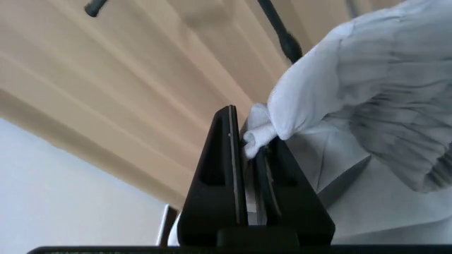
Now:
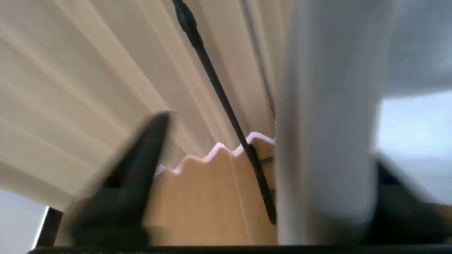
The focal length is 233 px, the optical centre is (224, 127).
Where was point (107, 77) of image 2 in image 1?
[211, 100]
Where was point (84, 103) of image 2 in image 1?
[193, 123]
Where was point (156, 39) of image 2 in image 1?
[255, 62]
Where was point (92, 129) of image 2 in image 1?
[199, 144]
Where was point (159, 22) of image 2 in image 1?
[258, 46]
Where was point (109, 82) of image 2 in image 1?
[213, 104]
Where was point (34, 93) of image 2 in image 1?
[158, 117]
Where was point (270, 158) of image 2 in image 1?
hidden
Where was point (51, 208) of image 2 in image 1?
[169, 206]
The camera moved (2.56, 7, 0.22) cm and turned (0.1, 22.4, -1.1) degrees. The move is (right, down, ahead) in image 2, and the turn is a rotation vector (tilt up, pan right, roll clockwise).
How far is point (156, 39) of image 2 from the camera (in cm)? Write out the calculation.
Match in image 1: (255, 62)
Lens distortion: small
Without the rotation = (255, 62) rotated by (-0.1, -22.4, 1.1) degrees = (164, 61)
Parallax in y = 61 - 39 = 22 px
Pixels from centre = 61 - 127 = -66 px
Depth = (focal length * move down - pixels from centre * move ahead) / parallax = (233 * 7 - (-66) * 0.22) / 22 = (1631 - (-14.52)) / 22 = 1645.52 / 22 = 74.8 cm
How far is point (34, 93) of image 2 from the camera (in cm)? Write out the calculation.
Match in image 1: (158, 117)
Lens distortion: small
Without the rotation = (158, 117) rotated by (-0.1, -22.4, 1.1) degrees = (41, 113)
Parallax in y = 113 - 93 = 20 px
Pixels from centre = 113 - 127 = -14 px
Depth = (focal length * move down - pixels from centre * move ahead) / parallax = (233 * 7 - (-14) * 0.22) / 20 = (1631 - (-3.08)) / 20 = 1634.08 / 20 = 81.7 cm
